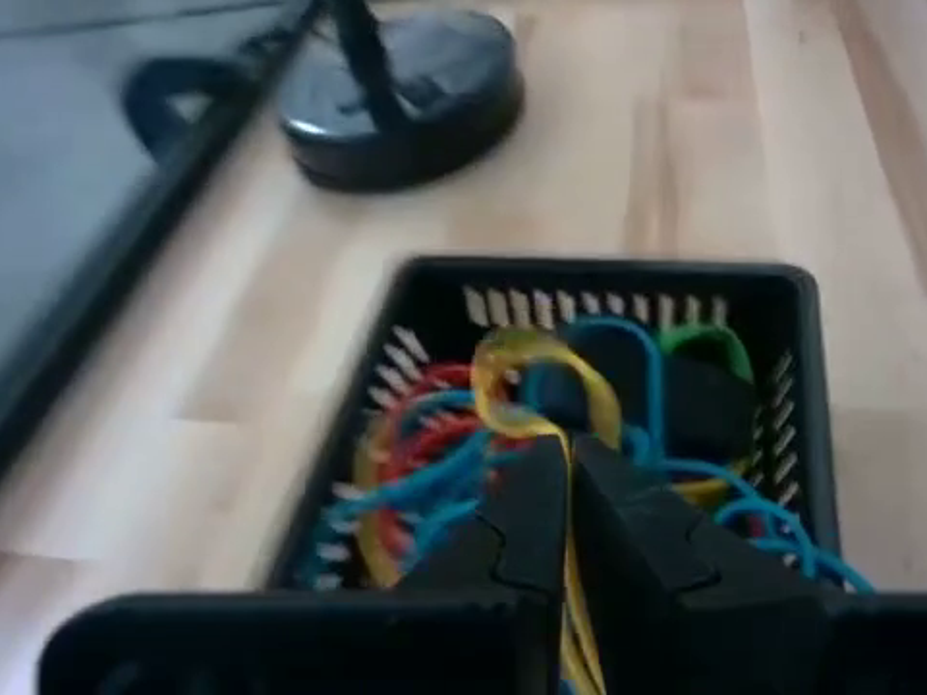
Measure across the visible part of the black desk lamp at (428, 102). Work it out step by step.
True span ≈ 12.0 cm
Edges: (282, 90), (521, 110)
Span in pixels = √((521 - 282)² + (110 - 90)²) = 240 px
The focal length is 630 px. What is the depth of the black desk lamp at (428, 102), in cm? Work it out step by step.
Depth = focal length · true span / span in pixels = 630 · 12.0 / 240 = 31.5 cm
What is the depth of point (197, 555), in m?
0.197
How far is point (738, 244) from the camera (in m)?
0.237
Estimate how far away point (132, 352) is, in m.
0.259
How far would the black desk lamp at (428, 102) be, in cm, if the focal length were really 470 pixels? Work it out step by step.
Depth = focal length · true span / span in pixels = 470 · 12.0 / 240 = 23.5 cm
